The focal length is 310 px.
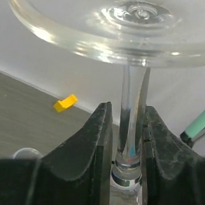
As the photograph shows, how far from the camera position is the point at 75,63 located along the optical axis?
0.84 metres

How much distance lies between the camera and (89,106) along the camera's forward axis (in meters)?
0.96

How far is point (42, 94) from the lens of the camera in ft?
2.81

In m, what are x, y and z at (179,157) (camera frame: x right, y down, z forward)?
(0.022, 0.015, 0.085)

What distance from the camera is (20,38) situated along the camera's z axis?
0.76 m

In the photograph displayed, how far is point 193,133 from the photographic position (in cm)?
81.8

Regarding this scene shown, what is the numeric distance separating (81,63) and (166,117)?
1.268 ft

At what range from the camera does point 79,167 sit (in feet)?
0.26

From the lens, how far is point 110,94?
0.94 metres

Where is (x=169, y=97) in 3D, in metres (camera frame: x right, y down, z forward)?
(0.222, -0.016, 0.987)

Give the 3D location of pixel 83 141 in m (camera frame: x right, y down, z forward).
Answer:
(-0.006, 0.012, 0.100)

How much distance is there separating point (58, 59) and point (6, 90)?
0.15 metres

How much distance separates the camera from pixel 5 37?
75.6 centimetres

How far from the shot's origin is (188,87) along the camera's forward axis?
96.2cm

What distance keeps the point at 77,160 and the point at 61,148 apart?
0.043 feet

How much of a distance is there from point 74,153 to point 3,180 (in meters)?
0.06

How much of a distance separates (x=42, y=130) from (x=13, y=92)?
0.404ft
